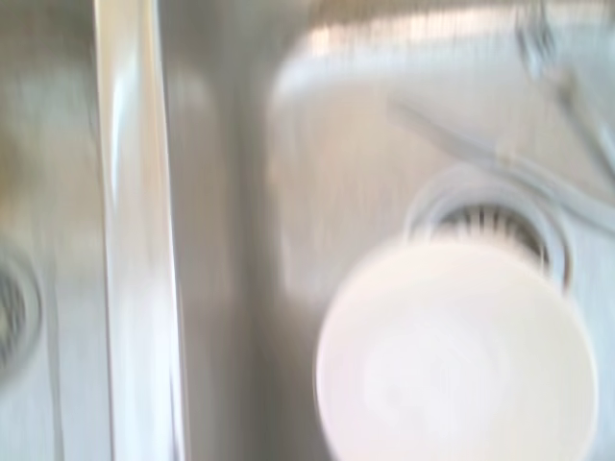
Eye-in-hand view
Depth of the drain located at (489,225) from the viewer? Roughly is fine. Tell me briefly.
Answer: 432 millimetres.
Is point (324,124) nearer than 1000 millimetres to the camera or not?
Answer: yep
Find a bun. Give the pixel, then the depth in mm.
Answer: I'd need a view that shows the bun, and this one doesn't.
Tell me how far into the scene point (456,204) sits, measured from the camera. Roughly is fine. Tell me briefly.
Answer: 435 millimetres, roughly.
